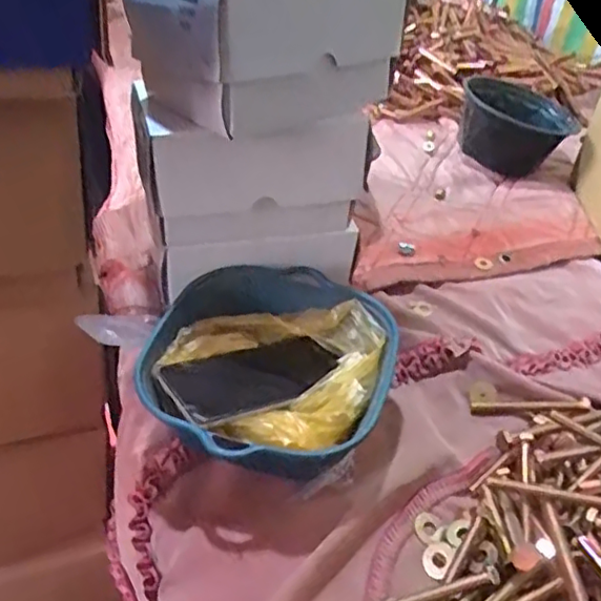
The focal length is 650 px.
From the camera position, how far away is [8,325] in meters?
0.53

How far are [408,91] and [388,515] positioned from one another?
2.449 feet

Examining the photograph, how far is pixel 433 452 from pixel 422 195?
16.55 inches

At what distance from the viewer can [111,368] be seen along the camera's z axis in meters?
0.60

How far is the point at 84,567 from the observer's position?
2.474 feet

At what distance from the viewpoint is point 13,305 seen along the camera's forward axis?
0.52 metres

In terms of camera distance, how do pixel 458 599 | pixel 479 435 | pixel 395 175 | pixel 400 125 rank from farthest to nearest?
pixel 400 125, pixel 395 175, pixel 479 435, pixel 458 599

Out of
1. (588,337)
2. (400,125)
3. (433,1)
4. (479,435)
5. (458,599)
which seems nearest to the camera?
(458,599)

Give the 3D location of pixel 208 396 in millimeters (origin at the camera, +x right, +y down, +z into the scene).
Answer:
(-89, 93, 623)

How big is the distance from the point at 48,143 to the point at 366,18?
0.27 m

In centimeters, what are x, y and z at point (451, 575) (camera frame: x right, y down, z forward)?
(10.5, 19.1, 44.7)

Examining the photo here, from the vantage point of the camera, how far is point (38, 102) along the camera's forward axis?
1.449ft

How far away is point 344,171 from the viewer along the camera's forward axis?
55.6 centimetres

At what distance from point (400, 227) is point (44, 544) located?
21.27 inches

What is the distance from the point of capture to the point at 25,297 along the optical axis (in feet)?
1.70

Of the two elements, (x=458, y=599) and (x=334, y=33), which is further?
(x=334, y=33)

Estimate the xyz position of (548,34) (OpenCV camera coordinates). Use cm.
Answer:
(53.7, -57.5, 142.2)

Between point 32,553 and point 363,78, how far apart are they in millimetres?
599

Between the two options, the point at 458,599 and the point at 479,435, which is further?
the point at 479,435

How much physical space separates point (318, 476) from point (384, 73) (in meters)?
0.33

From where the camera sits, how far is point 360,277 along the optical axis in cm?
69.7

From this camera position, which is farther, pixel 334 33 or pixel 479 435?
pixel 479 435

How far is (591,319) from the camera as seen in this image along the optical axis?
0.68m
